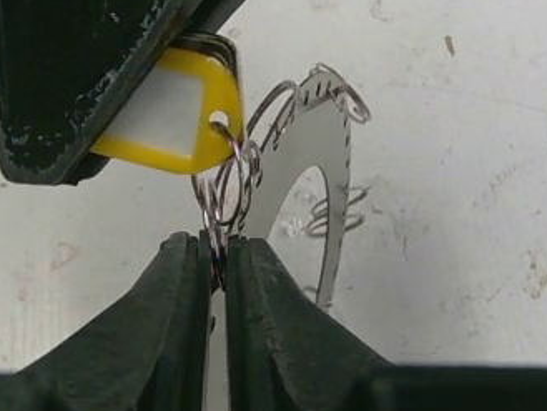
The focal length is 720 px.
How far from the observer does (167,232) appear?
325mm

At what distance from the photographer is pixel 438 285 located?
314 millimetres

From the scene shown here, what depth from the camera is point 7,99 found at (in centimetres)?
12.6

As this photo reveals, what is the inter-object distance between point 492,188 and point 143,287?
0.252m

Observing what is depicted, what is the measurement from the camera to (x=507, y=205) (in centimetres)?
32.9

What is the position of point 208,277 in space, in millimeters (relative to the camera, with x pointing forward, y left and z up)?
(134, 12, -13)

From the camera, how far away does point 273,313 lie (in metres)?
0.100

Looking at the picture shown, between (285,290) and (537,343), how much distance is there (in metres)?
0.224

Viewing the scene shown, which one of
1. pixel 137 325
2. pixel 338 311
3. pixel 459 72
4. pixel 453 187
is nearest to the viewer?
pixel 137 325

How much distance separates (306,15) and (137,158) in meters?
0.264

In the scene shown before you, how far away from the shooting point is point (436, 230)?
0.325 meters

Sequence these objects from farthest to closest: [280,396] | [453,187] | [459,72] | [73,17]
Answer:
1. [459,72]
2. [453,187]
3. [73,17]
4. [280,396]

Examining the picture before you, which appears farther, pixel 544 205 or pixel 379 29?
pixel 379 29

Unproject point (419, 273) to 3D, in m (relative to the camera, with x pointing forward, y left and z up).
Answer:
(0.316, -0.062, -0.029)

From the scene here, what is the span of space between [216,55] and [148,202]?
8.45 inches

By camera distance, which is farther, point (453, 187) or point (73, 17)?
point (453, 187)

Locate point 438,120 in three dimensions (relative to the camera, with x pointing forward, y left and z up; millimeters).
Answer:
(348, -78, 41)

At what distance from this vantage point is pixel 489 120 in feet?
1.140

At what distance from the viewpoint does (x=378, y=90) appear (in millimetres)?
355

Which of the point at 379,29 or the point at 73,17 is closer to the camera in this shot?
the point at 73,17

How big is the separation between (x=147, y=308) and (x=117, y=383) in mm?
27

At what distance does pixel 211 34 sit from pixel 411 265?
0.212 m

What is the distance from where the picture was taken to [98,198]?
0.333m
